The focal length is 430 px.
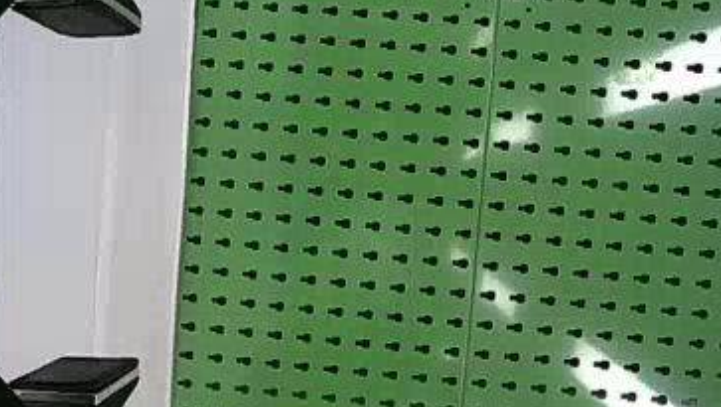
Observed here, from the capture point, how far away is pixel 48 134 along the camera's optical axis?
366mm

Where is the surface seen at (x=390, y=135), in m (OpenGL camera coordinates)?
(0.040, 0.093, -0.593)

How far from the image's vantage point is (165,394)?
0.59 metres

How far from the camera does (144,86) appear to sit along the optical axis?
48.7 cm

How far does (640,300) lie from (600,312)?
5.5 centimetres

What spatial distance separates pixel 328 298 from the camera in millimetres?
601

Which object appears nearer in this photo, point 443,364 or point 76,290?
point 76,290

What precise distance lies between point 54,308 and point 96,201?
0.11 metres

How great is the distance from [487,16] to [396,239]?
1.074 ft

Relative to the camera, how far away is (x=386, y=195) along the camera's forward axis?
597 millimetres

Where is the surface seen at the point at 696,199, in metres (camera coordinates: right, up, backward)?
(0.449, 0.006, -0.581)

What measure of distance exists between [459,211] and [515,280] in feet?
0.40

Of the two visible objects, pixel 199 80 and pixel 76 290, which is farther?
pixel 199 80

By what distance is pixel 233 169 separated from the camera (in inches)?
23.62

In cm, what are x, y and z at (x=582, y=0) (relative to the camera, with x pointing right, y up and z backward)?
(30.1, 27.5, -57.9)

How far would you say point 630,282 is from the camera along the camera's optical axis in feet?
1.92

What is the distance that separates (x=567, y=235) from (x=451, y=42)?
30.8 cm

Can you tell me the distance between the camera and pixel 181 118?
57.5 centimetres

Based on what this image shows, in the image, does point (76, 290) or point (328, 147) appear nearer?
point (76, 290)

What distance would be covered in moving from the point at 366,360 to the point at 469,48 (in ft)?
1.49

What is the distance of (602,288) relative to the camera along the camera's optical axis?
589 millimetres
